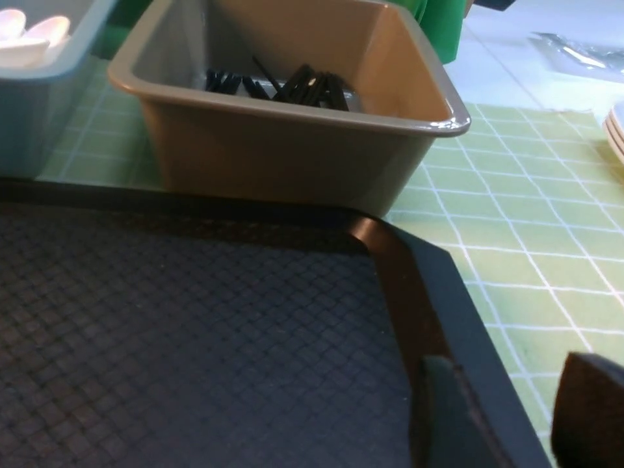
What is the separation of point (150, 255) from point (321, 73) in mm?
315

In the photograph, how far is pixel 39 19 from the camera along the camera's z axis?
0.557 m

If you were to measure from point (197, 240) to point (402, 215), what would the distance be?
6.33 inches

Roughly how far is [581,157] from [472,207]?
173 mm

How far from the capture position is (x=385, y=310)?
347 millimetres

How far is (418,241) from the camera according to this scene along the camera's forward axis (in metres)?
0.375

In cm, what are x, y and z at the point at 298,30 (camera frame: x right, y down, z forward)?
(-1.4, -20.2, 59.2)

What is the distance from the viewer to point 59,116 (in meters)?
0.424

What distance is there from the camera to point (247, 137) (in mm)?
370

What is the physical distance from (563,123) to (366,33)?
234mm

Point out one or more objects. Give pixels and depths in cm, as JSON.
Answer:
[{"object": "tray", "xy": [127, 324], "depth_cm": 30.7}]

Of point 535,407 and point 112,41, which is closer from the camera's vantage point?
point 535,407

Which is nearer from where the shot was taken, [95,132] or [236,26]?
[95,132]

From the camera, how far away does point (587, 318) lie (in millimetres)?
377

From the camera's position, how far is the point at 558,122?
641 millimetres

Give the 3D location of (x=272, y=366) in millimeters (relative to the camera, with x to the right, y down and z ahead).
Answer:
(-20, 68, 299)

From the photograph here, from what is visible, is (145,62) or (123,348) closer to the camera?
(123,348)

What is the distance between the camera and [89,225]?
1.215 ft
